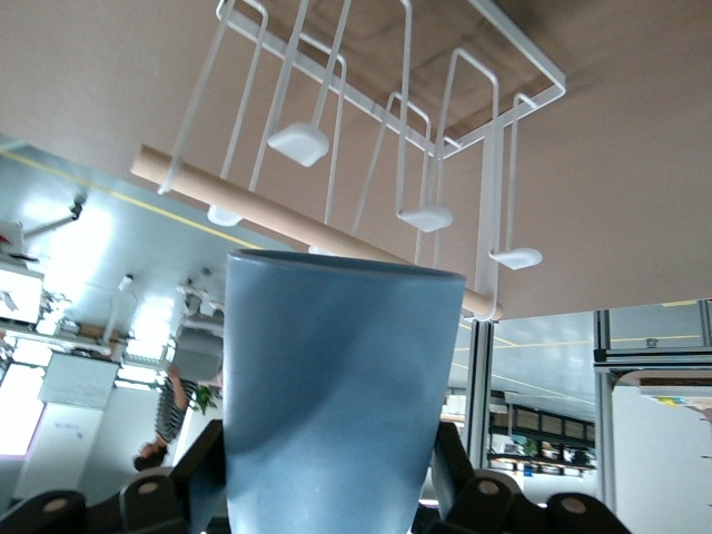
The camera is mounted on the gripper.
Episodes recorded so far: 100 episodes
Query: Which object, the point at (x=334, y=56) or the light-blue cup at (x=339, y=389), has more distance to the camera?
Result: point at (x=334, y=56)
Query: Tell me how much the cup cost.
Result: Can't tell from the photo.
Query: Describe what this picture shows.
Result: In an upside-down view of a bright workspace, a blue cup sits between black gripper fingers near a white wire rack and a wooden rod on a brown surface, with a person in the background.
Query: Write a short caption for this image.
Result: A gripper's upside-down view of a blue cup beside a white wire rack.
Query: From the camera, how far is the point at (x=354, y=455)? (in m)
Result: 0.109
Query: What distance separates the wooden dowel at (x=179, y=179) from the camera? (in m)
Result: 0.193
Query: Please tell me the depth of the point at (x=152, y=140) as seen from the camera. (in m)
Result: 0.482
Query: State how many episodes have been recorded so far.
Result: 100 episodes have been recorded so far.
